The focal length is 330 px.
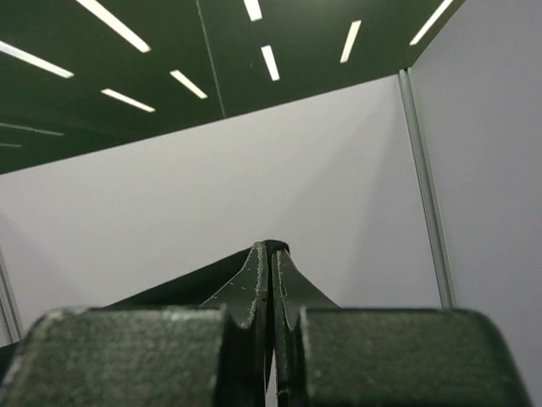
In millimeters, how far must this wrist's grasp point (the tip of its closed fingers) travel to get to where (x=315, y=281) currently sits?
752

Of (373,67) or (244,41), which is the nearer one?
(244,41)

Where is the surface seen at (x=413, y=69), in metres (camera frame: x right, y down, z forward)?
(0.337, -0.331, 0.795)

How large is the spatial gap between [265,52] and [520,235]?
247.0 cm

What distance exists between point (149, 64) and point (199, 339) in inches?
112.46

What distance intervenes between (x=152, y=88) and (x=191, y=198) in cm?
229.9

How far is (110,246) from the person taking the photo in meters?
0.921

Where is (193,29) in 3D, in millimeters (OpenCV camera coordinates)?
(-553, -1214, 2247)

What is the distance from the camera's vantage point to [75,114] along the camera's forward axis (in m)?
2.936

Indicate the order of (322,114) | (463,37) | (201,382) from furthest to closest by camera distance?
(322,114) > (463,37) > (201,382)

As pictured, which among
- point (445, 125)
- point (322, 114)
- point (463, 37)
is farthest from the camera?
point (322, 114)

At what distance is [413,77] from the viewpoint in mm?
799

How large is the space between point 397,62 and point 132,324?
3.399m

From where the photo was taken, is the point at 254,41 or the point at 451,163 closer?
the point at 451,163

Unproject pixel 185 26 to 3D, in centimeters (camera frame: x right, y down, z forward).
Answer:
(-59.5, -121.2, 221.0)

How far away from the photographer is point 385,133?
2.698 ft

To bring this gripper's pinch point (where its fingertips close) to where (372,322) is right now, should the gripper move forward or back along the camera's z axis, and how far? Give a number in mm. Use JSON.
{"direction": "back", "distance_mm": 116}

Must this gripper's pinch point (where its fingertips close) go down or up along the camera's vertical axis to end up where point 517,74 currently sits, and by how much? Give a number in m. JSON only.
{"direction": "up", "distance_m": 0.207}

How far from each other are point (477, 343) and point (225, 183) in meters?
0.859

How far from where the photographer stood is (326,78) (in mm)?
3059

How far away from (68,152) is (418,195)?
382.6 centimetres

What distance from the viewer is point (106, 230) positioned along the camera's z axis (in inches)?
36.14

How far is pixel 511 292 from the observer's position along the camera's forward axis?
55.7cm

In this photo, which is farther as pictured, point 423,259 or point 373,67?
point 373,67

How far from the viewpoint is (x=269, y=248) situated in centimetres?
13.9

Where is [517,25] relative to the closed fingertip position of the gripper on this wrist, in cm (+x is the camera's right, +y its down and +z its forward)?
(33.4, -26.8, 29.9)

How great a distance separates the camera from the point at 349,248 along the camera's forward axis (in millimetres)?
855
